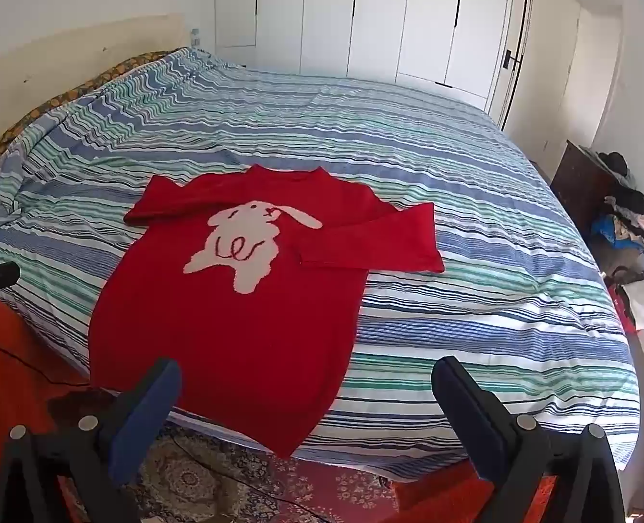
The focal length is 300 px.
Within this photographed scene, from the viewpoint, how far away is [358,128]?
83.2 centimetres

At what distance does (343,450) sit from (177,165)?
0.673 metres

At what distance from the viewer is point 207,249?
1.350ft

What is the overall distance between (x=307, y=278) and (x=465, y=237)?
1.016 ft

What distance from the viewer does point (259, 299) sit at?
35.0 cm

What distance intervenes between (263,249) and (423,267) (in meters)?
0.236

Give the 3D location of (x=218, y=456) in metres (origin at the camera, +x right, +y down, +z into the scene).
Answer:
(-0.256, 0.492, 0.594)

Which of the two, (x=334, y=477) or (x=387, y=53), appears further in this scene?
(x=387, y=53)

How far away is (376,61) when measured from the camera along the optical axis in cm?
197.1

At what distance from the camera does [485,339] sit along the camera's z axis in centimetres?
33.1

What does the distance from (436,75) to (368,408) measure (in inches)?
99.44

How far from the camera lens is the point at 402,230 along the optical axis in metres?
0.450

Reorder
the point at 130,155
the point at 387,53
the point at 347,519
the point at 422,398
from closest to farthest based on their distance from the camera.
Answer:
the point at 422,398
the point at 347,519
the point at 130,155
the point at 387,53

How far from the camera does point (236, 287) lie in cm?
35.9

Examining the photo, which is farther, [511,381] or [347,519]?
[347,519]

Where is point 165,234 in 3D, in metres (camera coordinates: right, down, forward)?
(-0.252, -0.045, 0.428)

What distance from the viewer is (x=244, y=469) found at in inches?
22.84

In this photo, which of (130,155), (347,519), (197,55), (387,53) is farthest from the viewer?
(387,53)

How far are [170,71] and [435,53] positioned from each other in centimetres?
195.4

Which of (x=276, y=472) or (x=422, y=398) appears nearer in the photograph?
(x=422, y=398)

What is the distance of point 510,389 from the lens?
0.272m

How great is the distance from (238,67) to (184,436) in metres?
1.853

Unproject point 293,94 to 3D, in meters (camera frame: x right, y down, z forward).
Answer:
(-0.117, -0.739, 1.152)
